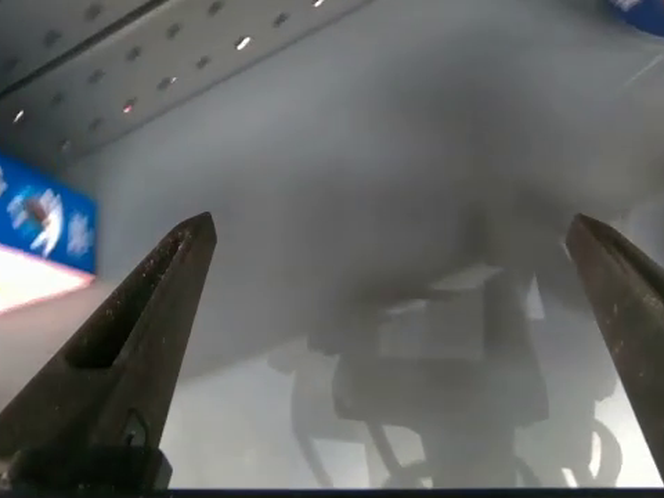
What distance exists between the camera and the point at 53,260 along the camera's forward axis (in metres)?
0.229

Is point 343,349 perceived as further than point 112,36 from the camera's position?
No

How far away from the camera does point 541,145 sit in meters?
0.192

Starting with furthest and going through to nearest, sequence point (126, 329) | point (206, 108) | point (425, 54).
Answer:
1. point (206, 108)
2. point (425, 54)
3. point (126, 329)

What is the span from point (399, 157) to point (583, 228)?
0.109 meters

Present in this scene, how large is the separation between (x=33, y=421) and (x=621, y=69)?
0.770ft

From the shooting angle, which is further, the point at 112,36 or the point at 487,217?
the point at 112,36

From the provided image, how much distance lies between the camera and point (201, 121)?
266 millimetres

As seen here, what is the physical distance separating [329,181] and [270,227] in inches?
1.44

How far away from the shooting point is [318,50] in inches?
9.96

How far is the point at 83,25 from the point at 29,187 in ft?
0.270

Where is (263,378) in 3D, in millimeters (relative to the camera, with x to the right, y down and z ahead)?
(-29, 57, 200)

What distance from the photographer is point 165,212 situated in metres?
0.251

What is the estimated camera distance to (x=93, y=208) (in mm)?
266

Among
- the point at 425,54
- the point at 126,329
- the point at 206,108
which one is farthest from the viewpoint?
the point at 206,108

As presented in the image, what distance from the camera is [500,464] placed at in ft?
0.523

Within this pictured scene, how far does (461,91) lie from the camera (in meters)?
0.214

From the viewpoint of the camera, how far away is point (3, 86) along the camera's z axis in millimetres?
239

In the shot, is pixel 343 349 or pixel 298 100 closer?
pixel 343 349

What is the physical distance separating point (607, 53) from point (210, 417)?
0.786 feet

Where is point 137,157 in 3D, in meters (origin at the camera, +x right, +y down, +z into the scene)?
(-0.113, -0.054, 0.274)

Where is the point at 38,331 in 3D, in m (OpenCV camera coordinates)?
(-0.159, 0.045, 0.253)

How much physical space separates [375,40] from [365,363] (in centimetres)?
16.8
